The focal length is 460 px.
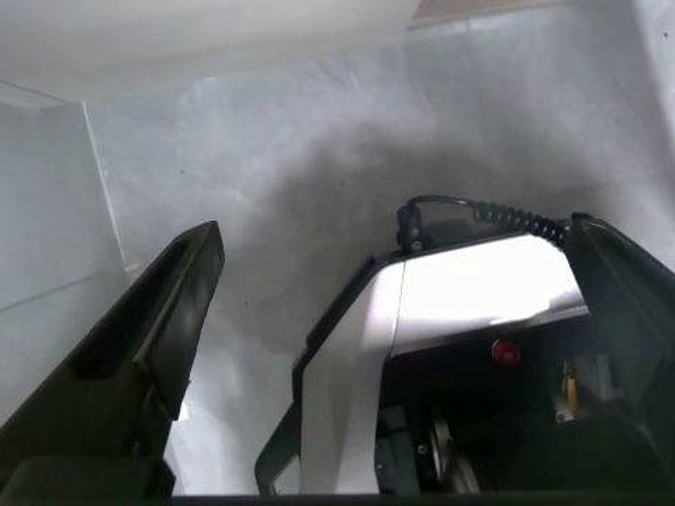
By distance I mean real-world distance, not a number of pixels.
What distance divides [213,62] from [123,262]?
1.071 ft

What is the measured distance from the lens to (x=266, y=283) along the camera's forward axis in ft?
2.332

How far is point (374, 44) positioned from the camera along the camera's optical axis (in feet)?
2.053

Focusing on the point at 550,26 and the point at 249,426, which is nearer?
the point at 550,26

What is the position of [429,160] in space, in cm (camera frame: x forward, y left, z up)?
(67.6, -13.6, 13.7)

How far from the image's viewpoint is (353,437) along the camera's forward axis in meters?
0.504

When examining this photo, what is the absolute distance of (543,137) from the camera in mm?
670

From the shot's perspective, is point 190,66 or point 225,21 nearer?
point 225,21

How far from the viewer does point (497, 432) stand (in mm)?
509

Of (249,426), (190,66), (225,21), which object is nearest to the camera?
(225,21)

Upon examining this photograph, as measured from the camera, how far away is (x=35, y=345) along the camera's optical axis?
0.503 meters

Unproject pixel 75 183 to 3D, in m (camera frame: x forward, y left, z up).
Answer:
(0.624, 0.346, 0.092)

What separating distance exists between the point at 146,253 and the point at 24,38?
0.346 metres

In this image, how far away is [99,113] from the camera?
0.656 metres

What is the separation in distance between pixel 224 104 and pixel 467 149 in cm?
35.6

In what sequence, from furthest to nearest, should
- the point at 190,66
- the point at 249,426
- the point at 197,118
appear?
the point at 249,426 → the point at 197,118 → the point at 190,66

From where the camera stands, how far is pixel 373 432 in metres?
0.502

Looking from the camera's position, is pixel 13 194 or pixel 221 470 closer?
pixel 13 194

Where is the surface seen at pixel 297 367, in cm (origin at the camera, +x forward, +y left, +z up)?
(50.6, 4.4, -12.6)

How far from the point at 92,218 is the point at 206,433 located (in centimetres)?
38.4

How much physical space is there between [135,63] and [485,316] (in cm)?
47.0

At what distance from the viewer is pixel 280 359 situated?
2.423ft

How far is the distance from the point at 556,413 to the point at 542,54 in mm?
495
